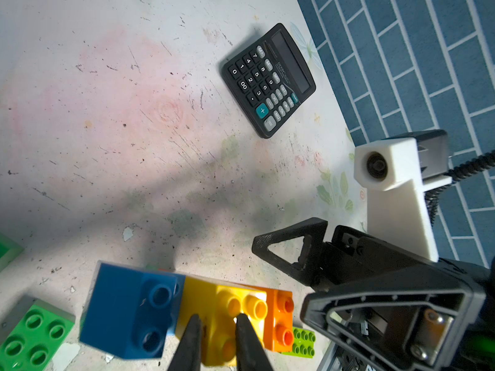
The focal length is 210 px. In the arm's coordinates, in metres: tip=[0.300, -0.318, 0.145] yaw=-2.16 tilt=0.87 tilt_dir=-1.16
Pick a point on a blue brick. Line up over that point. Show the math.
Blue brick: at (127, 314)
Going straight down, the gripper lands at: (218, 316)
Gap right in the picture ~ -0.037 m
Gap up in the picture ~ 0.003 m
Picture right, in the arm's axes = (cos(yaw), sin(yaw)) = (cos(-2.16), sin(-2.16)) = (-0.556, -0.831)
Picture up, in the arm's axes = (-sin(yaw), cos(yaw)) = (0.831, -0.556)
Move = gap right * picture right + gap up * picture up = -0.037 * (-0.556, -0.831) + 0.003 * (0.831, -0.556) = (0.023, 0.029) m
Goal = tip + move = (0.300, -0.318) + (0.023, 0.029) = (0.323, -0.289) m
Length of the move = sqrt(0.023**2 + 0.029**2) = 0.037 m
Lined up before moving (within 0.02 m)? 0.037 >= 0.02, so no
